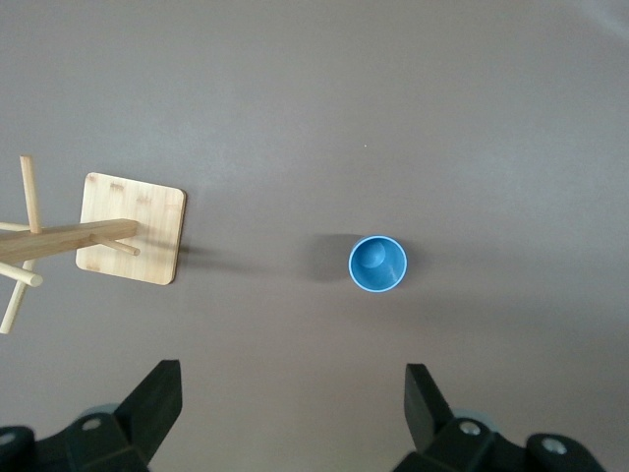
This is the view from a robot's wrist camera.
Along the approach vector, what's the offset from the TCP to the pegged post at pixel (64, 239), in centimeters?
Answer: 27.1 centimeters
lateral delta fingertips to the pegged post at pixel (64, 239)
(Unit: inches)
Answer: Left: 11.0 inches
